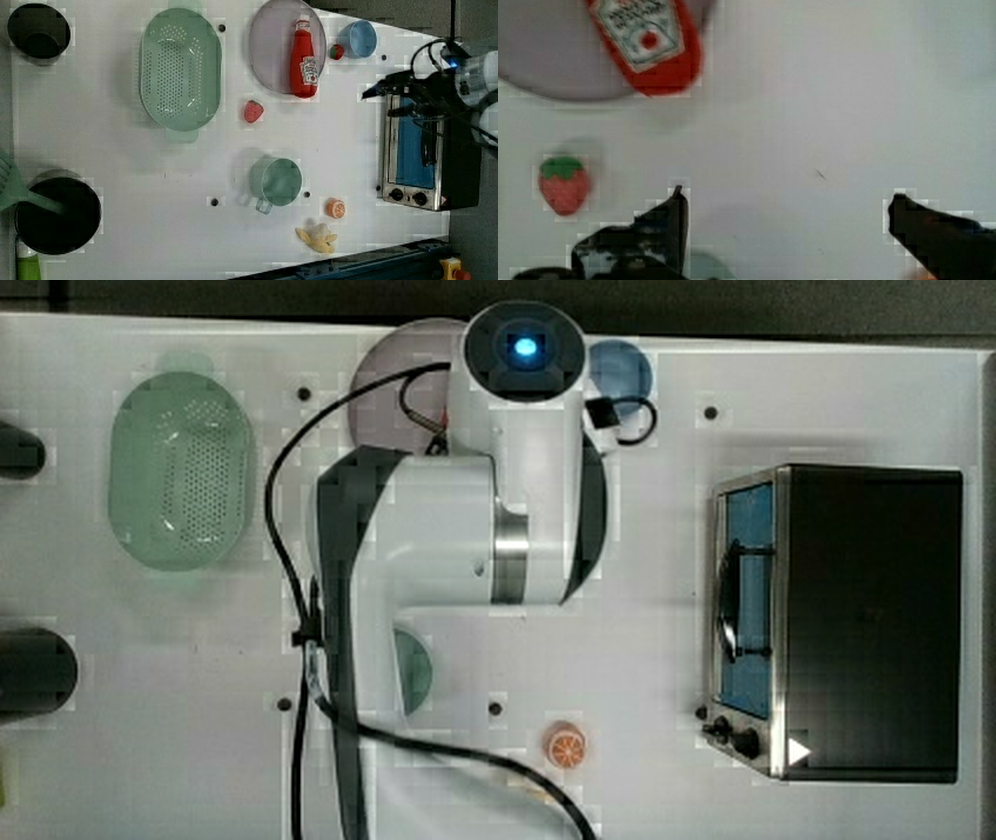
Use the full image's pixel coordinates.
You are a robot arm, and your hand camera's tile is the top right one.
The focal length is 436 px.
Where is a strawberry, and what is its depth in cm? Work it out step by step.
Position in the image: (564, 184)
Edges: (564, 156), (564, 215)
Apparent size = 215 - 156 = 59 px
True size ≈ 5.2 cm
Distance from the camera = focal length × true size / apparent size = 436 × 5.2 / 59 = 38.4 cm
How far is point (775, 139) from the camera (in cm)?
38.7
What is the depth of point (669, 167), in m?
0.387
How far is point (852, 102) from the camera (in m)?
0.389
